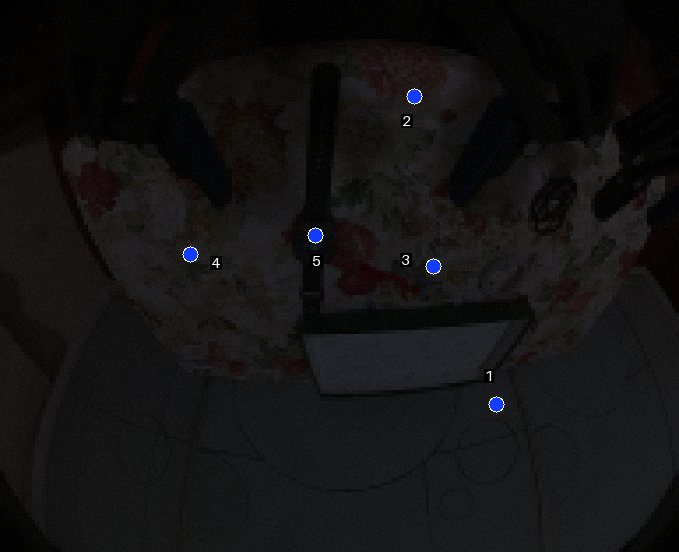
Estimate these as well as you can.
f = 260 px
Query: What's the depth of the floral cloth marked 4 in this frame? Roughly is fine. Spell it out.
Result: Twenty-seven centimetres
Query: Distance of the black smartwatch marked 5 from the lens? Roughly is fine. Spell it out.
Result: Twenty-three centimetres
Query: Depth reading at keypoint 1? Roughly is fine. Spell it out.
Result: Forty-five centimetres
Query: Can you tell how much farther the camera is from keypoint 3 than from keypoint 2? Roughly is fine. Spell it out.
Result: Twelve centimetres
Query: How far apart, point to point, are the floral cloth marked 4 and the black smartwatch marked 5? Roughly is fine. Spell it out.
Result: Sixteen centimetres
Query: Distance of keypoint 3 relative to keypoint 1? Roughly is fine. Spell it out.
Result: Forty-two centimetres
